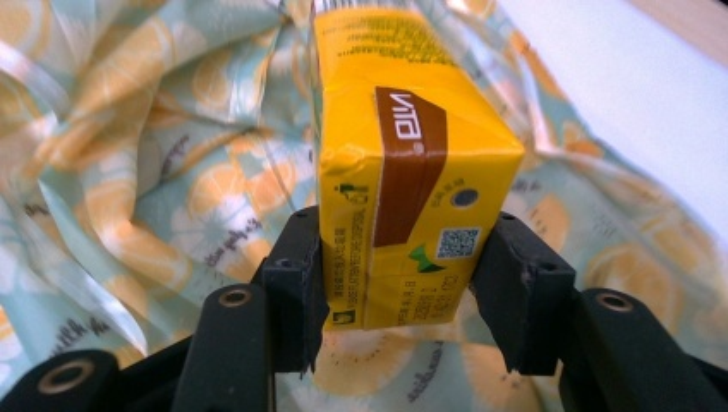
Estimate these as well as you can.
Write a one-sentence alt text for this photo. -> A black gripper holds a yellow Vita drink carton above a crumpled cloth with a citrus print.
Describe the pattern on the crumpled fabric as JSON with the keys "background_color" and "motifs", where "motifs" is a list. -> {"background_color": "light blue-green", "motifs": ["orange citrus slices", "white flowers", "dark script lettering"]}
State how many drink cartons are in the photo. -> One carton
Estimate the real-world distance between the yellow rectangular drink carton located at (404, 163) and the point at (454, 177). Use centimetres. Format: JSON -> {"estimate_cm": 1.1}
